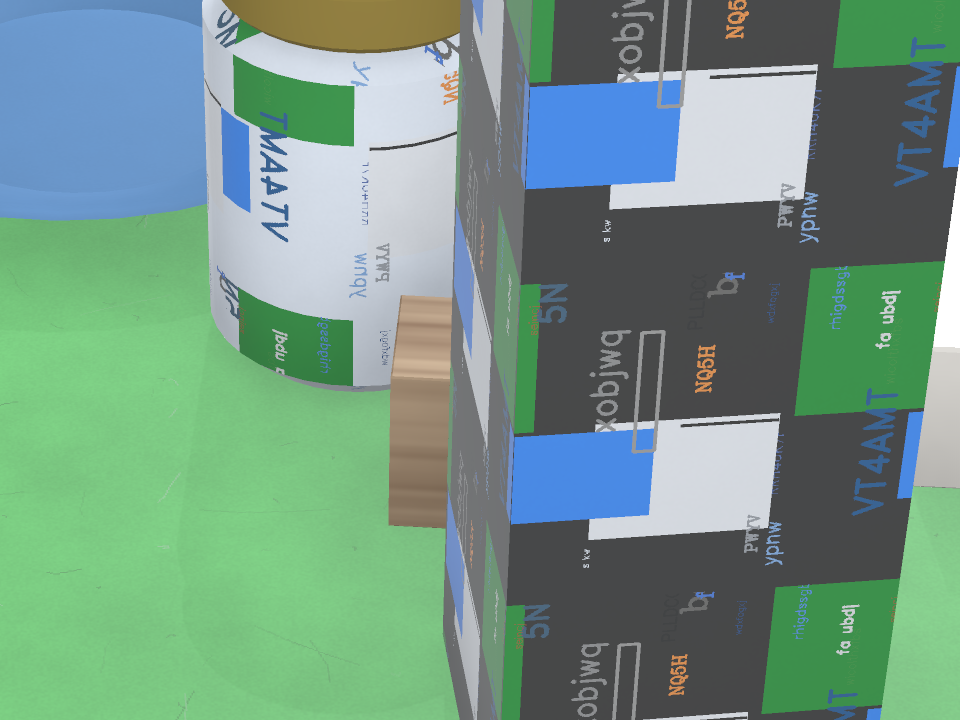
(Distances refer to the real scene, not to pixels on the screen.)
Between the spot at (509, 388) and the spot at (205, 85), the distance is 18.2 centimetres.
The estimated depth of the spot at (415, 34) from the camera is 62.0 centimetres.
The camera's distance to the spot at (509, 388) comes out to 49.2 centimetres.
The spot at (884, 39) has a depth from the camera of 45.6 centimetres.
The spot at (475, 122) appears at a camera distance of 51.4 centimetres.
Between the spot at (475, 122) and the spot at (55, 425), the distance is 18.1 centimetres.
